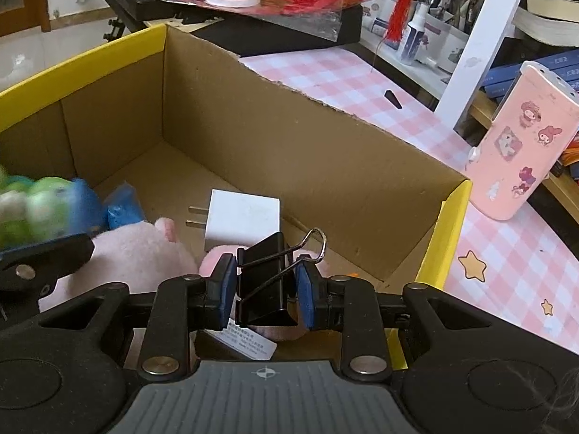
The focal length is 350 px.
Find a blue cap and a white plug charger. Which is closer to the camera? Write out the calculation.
Blue cap: pixel (84, 206), depth ≈ 17.3 cm
White plug charger: pixel (242, 219), depth ≈ 23.9 cm
Depths: 17.3 < 23.9
Closer to the camera: blue cap
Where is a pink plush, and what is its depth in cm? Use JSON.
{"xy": [139, 251], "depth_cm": 16.6}
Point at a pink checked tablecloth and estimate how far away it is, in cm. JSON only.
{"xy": [323, 77], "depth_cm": 46.7}
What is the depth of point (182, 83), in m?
0.26
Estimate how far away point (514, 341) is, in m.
0.05
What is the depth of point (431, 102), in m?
0.52
